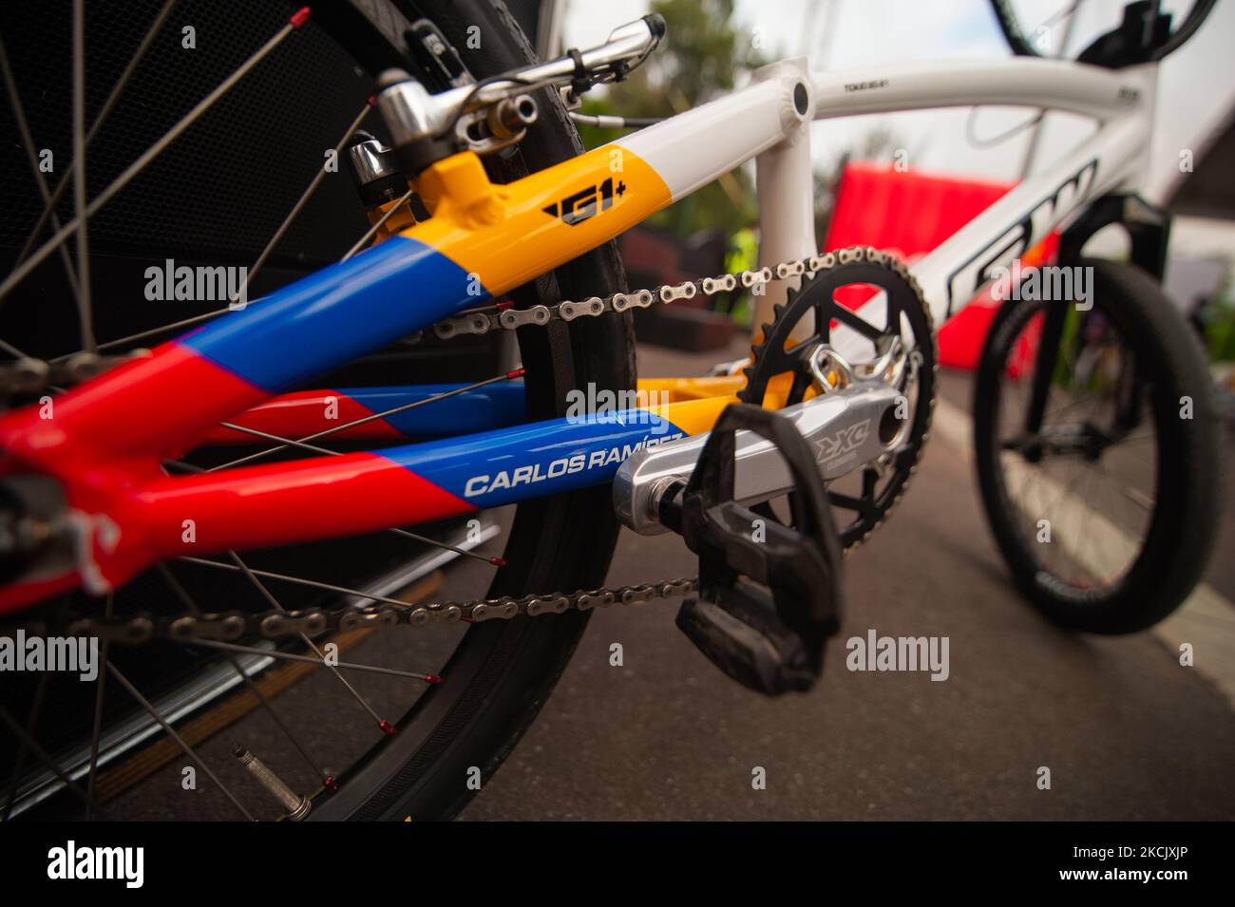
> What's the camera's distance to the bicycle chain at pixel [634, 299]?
46.4 cm
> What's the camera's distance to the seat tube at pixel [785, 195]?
56.4 cm
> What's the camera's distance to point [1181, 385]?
70.0 cm
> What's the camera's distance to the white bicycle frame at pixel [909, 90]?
60.8 cm
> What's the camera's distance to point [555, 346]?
47.4 cm
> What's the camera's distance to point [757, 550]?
39.3 cm
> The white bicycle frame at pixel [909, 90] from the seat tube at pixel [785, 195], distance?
14.5 cm
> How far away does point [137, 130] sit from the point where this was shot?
49.9 cm
